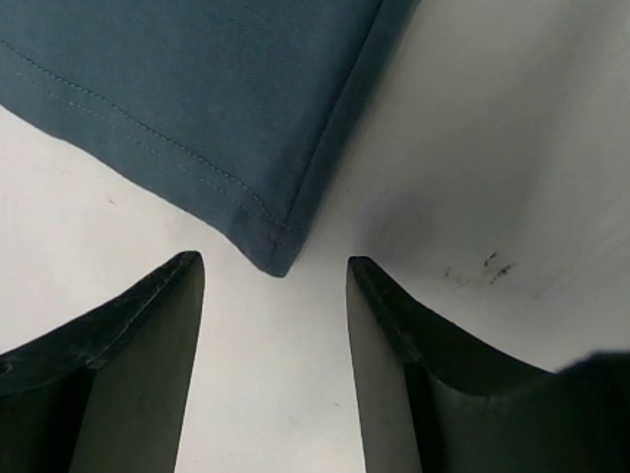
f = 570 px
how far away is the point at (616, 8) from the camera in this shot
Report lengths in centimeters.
About 9.6 cm

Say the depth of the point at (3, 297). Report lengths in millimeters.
About 250 mm

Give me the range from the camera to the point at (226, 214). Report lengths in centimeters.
About 16.0 cm

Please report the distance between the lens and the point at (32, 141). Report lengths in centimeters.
About 17.9 cm

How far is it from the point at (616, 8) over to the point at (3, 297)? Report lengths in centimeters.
About 25.4 cm

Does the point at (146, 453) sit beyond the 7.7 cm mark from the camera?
Yes

